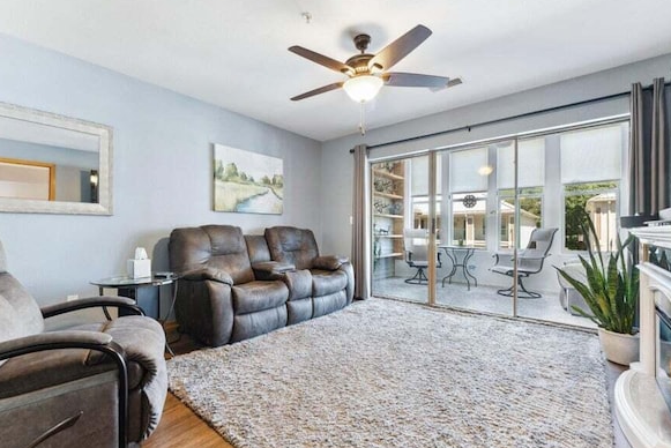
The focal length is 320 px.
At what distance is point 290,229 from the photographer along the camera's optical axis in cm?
437

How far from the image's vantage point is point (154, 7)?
6.89 feet

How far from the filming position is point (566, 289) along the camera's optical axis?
12.6 ft

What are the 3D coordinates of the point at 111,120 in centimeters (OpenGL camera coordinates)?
(-210, 96, -292)

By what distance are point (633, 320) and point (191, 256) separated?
12.5ft

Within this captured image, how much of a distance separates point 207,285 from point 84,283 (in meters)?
1.11

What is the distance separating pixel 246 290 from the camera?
2.91 meters

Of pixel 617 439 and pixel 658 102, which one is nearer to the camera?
pixel 617 439

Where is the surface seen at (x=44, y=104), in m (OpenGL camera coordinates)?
(-2.39, 0.98, -2.54)

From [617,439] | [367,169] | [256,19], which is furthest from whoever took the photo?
[367,169]

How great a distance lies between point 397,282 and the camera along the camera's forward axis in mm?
5236

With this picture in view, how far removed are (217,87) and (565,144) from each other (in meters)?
4.87

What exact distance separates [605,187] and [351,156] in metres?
3.46

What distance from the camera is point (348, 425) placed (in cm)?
163

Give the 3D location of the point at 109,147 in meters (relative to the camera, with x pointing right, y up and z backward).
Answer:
(-2.09, 0.71, -2.87)

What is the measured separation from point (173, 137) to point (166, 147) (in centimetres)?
14

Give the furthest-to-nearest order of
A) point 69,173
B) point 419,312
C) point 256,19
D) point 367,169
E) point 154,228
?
point 367,169
point 419,312
point 154,228
point 69,173
point 256,19

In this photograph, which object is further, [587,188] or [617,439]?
[587,188]

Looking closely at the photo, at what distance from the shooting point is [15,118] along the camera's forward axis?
239 cm

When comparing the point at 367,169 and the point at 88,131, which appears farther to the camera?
the point at 367,169

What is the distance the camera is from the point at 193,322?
9.29ft

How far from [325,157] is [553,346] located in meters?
3.93

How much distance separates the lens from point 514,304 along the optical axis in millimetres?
3755
